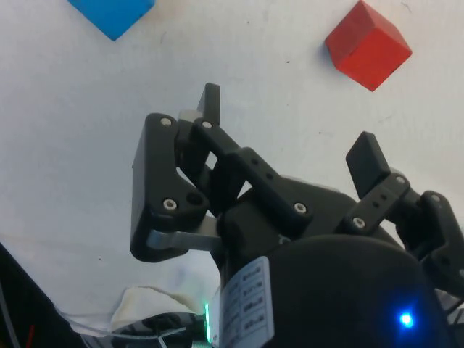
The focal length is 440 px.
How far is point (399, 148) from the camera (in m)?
0.540
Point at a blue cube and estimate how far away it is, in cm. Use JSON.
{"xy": [113, 16], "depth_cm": 35.0}
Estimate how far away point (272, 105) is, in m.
0.483
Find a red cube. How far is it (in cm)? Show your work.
Location: (367, 48)
Opposite edges: (339, 23), (392, 71)
Apparent span = √((392 − 339)² + (71 − 23)²) = 72 px
True span ≈ 6.7 cm
Distance from the camera = focal length × true span ÷ apparent span = 440 × 6.7 ÷ 72 = 40.9 cm
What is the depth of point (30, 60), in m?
0.429
